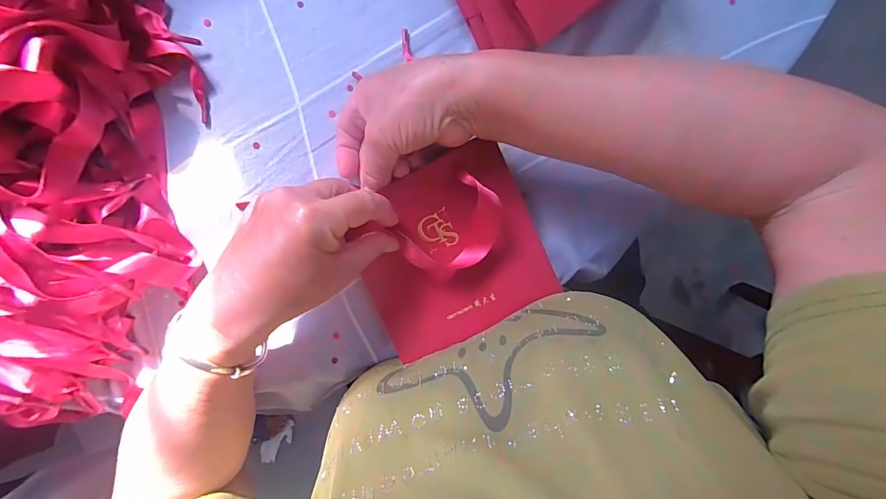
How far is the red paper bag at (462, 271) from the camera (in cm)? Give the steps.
Edges: (364, 285), (527, 209)
Real span: about 13.4 cm
Apparent span = sqrt((527 - 364)^2 + (285 - 209)^2) = 180 px
Focal length: about 390 px
Distance from the camera = focal length * real span / apparent span = 390 * 13.4 / 180 = 29.0 cm
